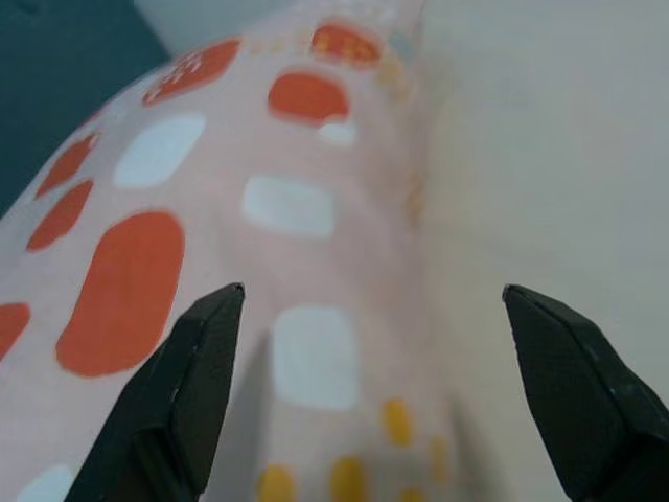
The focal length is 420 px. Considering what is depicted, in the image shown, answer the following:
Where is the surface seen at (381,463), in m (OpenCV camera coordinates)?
(0.017, 0.079, 0.152)

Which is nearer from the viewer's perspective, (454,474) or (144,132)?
(454,474)

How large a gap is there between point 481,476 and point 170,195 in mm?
179

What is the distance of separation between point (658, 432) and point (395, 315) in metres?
0.14

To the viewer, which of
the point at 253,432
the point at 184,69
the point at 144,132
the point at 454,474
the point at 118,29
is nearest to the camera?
the point at 253,432

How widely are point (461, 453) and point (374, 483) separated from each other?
0.180ft

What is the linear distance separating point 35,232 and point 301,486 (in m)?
0.18

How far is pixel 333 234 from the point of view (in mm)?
202

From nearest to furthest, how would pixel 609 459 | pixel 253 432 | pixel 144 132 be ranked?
pixel 609 459 < pixel 253 432 < pixel 144 132

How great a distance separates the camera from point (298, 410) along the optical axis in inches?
5.77

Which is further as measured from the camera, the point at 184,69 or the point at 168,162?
the point at 184,69

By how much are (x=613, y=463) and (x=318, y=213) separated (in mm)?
154

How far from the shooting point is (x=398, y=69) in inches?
13.15

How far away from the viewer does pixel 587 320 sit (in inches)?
3.43

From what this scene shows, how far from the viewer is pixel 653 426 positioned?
66mm

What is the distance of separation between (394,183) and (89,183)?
6.83 inches

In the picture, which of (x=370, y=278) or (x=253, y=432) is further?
(x=370, y=278)

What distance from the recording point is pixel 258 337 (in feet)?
0.51

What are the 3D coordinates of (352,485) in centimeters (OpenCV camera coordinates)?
(0.6, 8.1, 14.2)

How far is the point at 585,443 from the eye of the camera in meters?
0.08

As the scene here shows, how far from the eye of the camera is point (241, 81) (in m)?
0.25

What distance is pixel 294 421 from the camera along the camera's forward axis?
0.473ft

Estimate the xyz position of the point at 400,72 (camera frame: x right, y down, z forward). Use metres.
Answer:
(0.053, -0.137, 0.336)
